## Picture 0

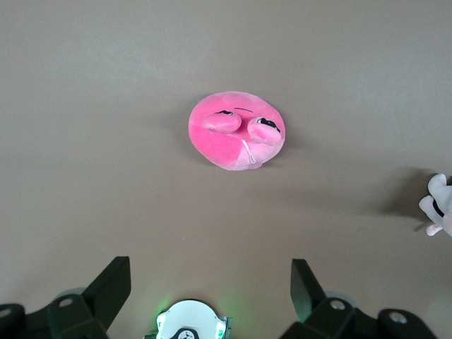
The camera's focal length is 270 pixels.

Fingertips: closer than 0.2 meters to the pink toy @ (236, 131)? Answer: No.
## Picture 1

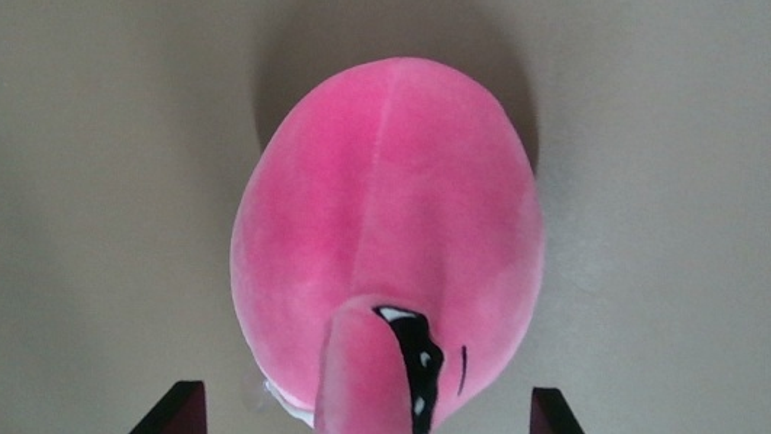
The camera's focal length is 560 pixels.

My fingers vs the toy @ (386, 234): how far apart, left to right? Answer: 0.004 meters to the right.
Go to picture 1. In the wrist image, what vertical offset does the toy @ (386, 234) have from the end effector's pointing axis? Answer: 0.050 meters up.
